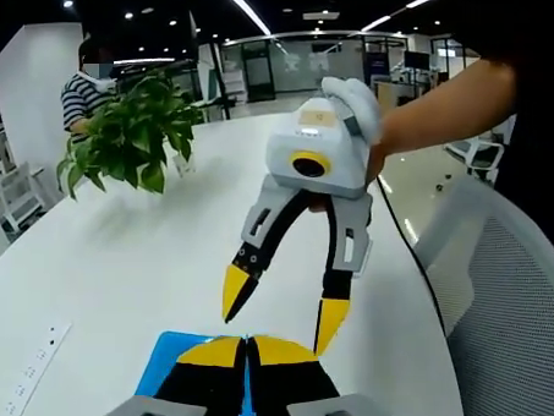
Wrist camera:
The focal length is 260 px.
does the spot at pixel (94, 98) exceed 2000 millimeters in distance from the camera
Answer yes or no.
No.

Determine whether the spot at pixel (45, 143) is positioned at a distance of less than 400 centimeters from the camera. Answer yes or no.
Yes.

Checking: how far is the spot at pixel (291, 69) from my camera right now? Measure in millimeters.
5640 millimeters.

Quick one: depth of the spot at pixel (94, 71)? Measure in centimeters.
109.1 centimeters.

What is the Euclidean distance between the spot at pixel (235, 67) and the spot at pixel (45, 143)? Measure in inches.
192.8 inches.

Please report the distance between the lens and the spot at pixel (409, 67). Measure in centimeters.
413.9 centimeters.

